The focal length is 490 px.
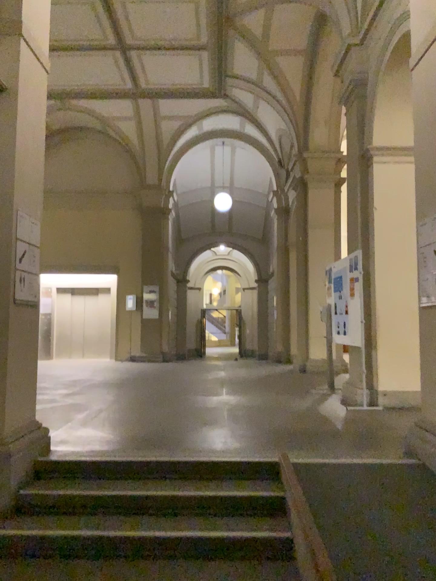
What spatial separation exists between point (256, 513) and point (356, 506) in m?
0.71

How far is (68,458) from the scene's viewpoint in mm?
3748

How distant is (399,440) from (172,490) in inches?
73.8

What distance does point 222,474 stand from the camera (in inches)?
141

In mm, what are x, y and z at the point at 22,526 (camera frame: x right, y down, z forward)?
(-1188, 1482, 2965)

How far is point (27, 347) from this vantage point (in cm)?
350

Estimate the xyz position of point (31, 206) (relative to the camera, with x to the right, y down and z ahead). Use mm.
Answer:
(-1345, -564, 3523)

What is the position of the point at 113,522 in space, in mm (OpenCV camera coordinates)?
(-663, 1523, 3105)

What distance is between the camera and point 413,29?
152 inches

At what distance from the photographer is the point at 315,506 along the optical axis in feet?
9.26

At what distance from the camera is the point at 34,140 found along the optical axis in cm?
361

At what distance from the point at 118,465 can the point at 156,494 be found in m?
0.42

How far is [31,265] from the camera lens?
3.54 m

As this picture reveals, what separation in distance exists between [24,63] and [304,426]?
4057 millimetres

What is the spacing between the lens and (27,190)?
3.49 metres

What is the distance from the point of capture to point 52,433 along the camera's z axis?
450 centimetres

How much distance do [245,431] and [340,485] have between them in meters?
1.70

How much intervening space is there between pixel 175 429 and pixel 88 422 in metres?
0.88
